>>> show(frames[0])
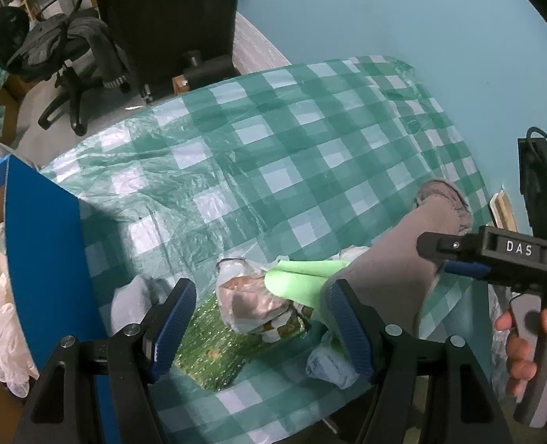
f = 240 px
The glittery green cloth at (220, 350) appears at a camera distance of 17.0cm.
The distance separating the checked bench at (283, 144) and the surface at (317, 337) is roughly 19.9cm.
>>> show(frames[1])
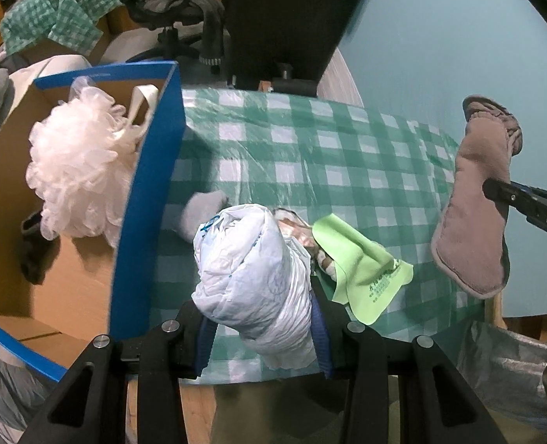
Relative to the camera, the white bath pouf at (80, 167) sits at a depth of 15.0cm.
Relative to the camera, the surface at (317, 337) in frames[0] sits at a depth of 20.8cm.
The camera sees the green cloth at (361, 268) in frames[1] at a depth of 26.0cm.
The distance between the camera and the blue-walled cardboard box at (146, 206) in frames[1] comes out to 19.2cm.
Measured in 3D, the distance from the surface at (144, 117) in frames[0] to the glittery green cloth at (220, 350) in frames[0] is 24.9cm.
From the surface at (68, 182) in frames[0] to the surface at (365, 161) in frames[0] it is 34.1cm.
